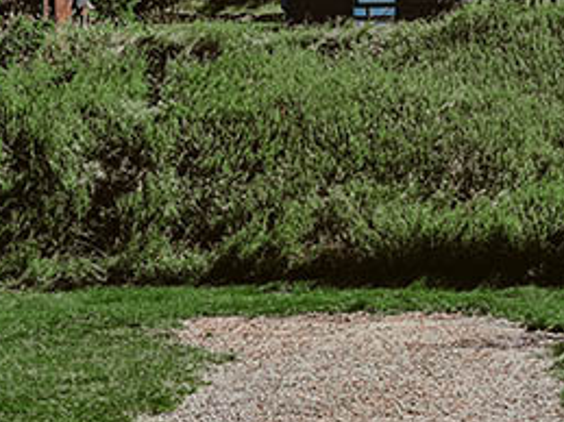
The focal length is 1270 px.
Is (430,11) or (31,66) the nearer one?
(31,66)

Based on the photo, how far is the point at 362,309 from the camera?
16.6 metres

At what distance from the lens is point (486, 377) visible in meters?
12.1

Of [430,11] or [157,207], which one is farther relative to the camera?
[430,11]

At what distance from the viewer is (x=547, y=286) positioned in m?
18.2

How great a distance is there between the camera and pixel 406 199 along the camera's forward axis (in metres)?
20.8

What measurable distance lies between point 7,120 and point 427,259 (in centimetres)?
822

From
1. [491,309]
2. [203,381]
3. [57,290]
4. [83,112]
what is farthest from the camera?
[83,112]

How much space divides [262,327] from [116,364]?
115 inches

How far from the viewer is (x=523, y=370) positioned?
1233cm

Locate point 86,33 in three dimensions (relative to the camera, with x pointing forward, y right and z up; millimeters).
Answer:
(26710, -4054, 3683)

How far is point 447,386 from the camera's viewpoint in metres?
11.7

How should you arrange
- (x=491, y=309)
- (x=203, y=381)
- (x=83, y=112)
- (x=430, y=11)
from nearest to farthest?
(x=203, y=381) < (x=491, y=309) < (x=83, y=112) < (x=430, y=11)

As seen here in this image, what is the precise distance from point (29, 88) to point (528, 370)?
46.9ft

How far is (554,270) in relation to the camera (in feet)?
61.5

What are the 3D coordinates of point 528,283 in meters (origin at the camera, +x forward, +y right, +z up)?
(18.40, 3.59, -1.06)

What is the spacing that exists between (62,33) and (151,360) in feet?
49.4

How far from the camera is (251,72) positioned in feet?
83.1

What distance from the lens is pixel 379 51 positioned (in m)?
26.9

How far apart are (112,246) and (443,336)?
780cm

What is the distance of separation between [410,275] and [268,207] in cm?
314

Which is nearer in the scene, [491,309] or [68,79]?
[491,309]

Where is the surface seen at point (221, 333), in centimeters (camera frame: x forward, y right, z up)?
(1494, -71, -144)
